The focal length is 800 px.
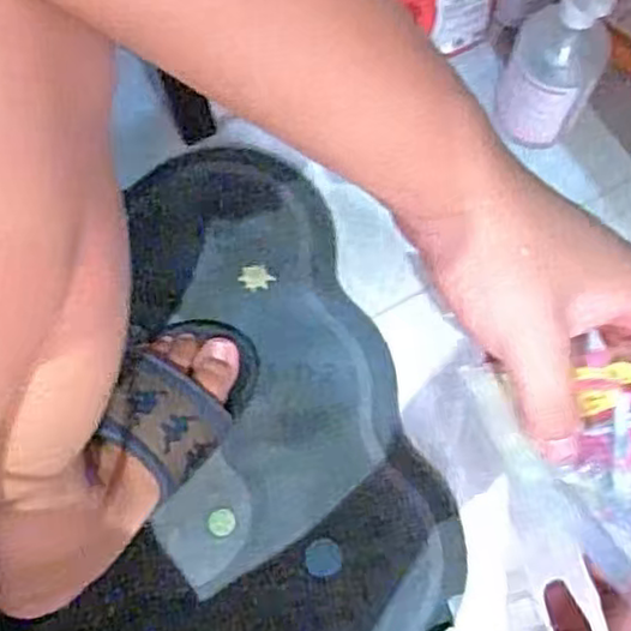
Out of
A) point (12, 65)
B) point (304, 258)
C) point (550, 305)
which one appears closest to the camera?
point (12, 65)

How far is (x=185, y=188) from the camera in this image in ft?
2.503

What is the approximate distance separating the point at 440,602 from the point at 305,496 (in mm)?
135

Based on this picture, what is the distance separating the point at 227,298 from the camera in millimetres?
729

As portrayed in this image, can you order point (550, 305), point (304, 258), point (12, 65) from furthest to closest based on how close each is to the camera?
point (304, 258), point (550, 305), point (12, 65)

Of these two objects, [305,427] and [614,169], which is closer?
[305,427]

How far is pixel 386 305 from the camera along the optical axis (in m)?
0.719

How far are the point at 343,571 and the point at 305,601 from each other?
38 millimetres

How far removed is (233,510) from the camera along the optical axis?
0.667 metres

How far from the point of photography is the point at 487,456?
0.660 meters

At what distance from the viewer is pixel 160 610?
64.1cm

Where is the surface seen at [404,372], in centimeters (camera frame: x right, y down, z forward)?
(7.7, 4.9, 69.5)

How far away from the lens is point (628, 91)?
29.36 inches

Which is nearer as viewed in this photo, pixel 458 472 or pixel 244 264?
pixel 458 472

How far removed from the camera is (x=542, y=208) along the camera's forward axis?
311mm

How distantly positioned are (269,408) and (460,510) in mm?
182

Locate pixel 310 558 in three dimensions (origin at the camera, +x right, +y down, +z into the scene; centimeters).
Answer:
(-0.4, 19.6, 65.2)

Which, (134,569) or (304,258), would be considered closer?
(134,569)

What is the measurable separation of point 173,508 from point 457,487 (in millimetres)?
234

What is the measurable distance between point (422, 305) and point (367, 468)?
0.152 meters

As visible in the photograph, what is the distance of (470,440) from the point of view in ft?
2.189

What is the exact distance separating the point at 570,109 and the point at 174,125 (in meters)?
0.362

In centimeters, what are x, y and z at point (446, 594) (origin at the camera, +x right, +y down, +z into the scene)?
(10.3, 21.8, 63.2)
